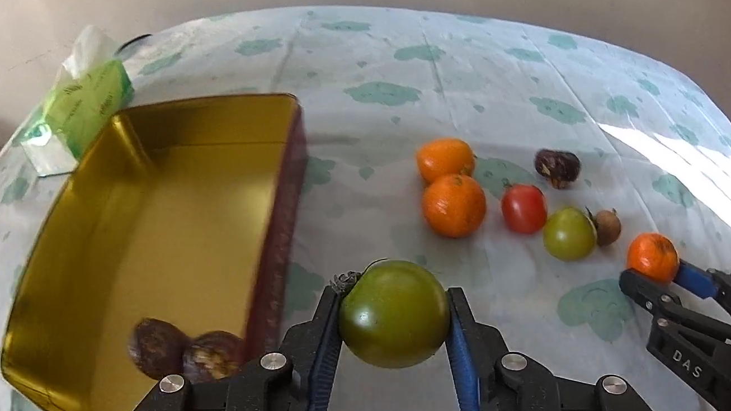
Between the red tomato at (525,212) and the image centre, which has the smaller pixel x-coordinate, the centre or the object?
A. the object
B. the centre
B
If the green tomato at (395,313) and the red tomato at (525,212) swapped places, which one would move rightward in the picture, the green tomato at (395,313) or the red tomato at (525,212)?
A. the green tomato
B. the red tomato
A
